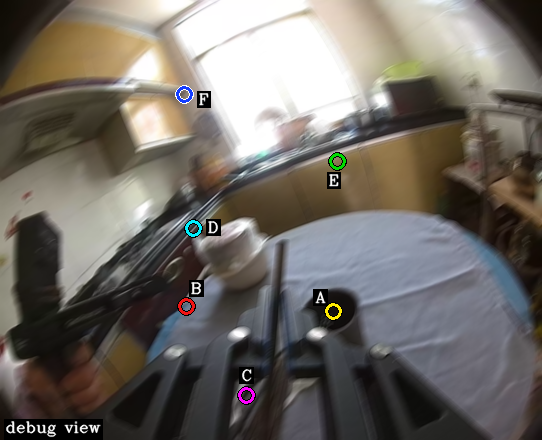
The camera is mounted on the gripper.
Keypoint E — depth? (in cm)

103.8 cm

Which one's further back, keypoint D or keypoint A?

keypoint D

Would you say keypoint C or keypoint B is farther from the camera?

keypoint B

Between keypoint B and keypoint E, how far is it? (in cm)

99.2 cm

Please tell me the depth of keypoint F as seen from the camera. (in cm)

136.9 cm

